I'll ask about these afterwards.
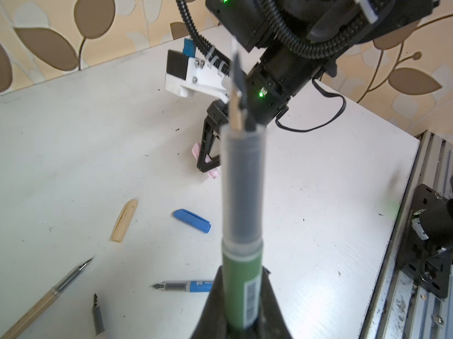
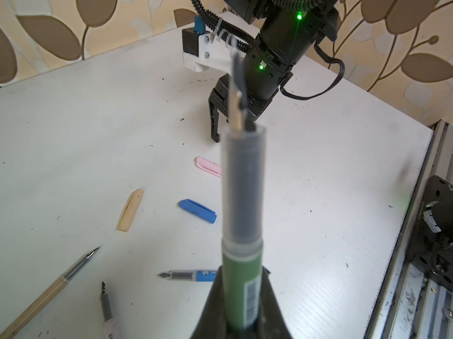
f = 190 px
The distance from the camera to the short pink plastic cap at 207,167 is 13.1 inches.
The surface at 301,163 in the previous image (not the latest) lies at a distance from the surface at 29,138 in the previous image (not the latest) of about 19.5 inches.
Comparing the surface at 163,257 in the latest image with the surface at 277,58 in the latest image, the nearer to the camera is the surface at 277,58 in the latest image.
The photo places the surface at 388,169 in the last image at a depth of 14.0 inches.
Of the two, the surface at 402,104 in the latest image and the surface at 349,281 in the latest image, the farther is the surface at 402,104 in the latest image.
